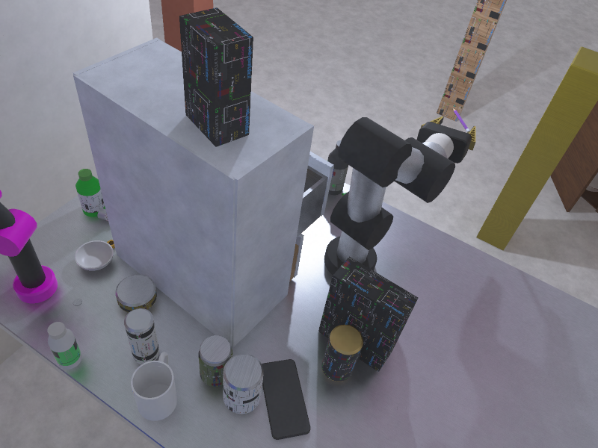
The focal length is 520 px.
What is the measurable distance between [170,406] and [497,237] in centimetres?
168.7

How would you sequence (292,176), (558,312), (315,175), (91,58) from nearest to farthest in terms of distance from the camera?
(292,176) → (315,175) → (558,312) → (91,58)

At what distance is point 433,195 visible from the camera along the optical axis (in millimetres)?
1063

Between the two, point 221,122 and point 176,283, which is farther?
point 176,283

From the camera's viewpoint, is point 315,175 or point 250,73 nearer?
point 250,73

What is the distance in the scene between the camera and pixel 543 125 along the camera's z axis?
182.1cm

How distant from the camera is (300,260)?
1275 millimetres

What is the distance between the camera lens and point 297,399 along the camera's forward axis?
3.365 feet

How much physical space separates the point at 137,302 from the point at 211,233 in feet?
1.13

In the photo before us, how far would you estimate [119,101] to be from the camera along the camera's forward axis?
2.740 feet

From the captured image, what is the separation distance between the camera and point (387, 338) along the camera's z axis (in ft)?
3.29

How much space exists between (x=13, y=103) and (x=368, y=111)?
194.7 cm

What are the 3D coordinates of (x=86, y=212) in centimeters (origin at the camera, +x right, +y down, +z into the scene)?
(-53.1, -2.9, 128.8)

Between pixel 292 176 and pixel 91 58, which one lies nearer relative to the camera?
pixel 292 176

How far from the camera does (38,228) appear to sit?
1.25 meters

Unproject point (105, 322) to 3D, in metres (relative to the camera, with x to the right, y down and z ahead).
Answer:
(-0.413, 0.212, 1.103)

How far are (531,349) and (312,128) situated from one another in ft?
2.45

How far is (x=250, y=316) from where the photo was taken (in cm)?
108.2

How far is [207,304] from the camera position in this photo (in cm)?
104.6

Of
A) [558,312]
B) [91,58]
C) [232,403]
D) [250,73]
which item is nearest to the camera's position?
[250,73]

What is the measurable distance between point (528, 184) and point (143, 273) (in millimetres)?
1505

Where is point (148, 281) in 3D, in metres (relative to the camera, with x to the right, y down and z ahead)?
(-0.334, 0.127, 1.144)

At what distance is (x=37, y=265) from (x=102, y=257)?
0.16m
